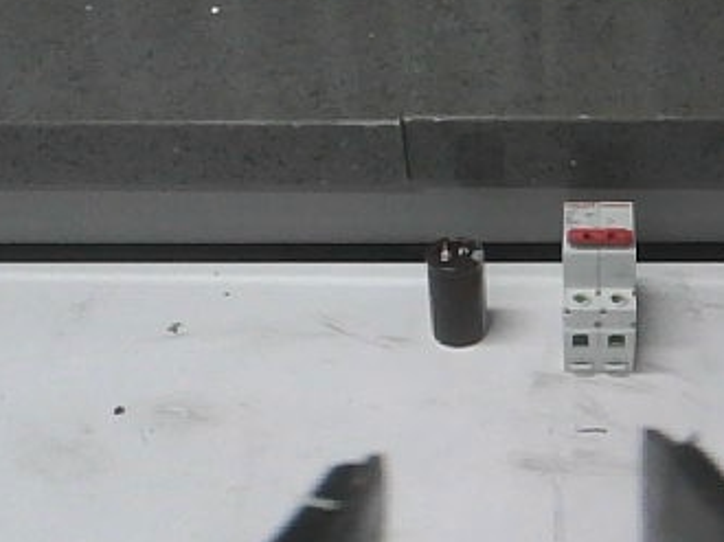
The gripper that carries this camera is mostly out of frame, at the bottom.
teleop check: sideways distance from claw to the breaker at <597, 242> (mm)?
41 mm right, approximately.
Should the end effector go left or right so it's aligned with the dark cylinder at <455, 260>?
Left, that's it.
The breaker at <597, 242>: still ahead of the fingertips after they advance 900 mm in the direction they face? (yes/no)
no
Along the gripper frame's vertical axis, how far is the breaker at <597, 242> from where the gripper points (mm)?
The gripper should go 111 mm down.
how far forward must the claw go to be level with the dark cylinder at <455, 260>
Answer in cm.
40.8 cm or so.
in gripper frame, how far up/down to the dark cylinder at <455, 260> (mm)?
Move the gripper 129 mm down.
